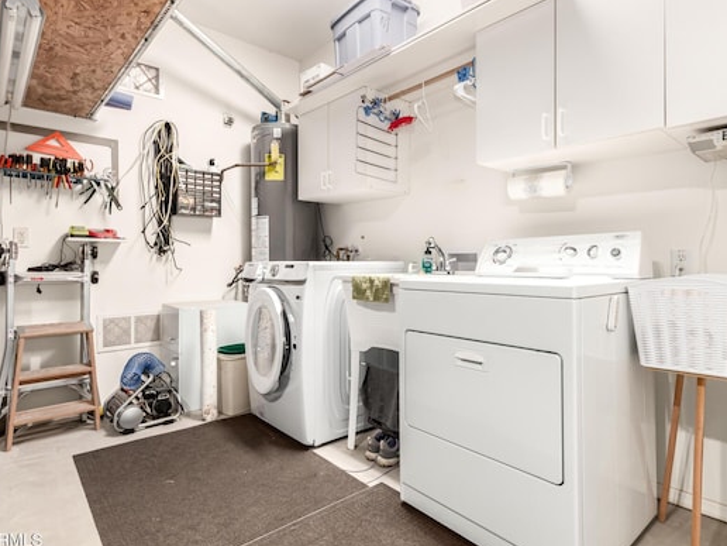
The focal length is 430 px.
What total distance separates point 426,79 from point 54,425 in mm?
3468

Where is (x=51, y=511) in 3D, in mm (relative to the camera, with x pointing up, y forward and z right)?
(-1064, 2056, -1389)

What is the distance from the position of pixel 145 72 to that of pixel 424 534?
3.77m

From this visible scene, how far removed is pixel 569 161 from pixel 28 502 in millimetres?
3050

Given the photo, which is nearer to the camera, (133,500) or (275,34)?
(133,500)

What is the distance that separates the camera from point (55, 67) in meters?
2.55

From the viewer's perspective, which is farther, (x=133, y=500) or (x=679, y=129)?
(x=133, y=500)

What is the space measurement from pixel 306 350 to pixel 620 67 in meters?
2.09

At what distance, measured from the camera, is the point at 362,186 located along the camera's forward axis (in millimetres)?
3076

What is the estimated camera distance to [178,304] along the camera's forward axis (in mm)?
3520

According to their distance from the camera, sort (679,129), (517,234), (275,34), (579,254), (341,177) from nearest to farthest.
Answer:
1. (679,129)
2. (579,254)
3. (517,234)
4. (341,177)
5. (275,34)

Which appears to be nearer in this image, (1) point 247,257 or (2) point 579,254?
(2) point 579,254

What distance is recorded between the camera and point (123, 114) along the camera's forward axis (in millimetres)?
3448

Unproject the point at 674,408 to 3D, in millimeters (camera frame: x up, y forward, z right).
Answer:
(-559, 1712, 1287)

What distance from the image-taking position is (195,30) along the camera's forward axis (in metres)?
3.36

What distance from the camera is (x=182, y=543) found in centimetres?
181

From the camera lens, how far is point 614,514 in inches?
59.6

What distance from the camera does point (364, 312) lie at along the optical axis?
2.31 metres

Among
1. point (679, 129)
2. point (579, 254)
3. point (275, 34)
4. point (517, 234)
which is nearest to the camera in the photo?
point (679, 129)

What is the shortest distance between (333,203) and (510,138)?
7.07 feet

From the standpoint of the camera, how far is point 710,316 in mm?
1339

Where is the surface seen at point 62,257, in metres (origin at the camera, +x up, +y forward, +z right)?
(0.11, 3.23, -2.13)

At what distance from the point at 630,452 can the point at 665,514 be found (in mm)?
501
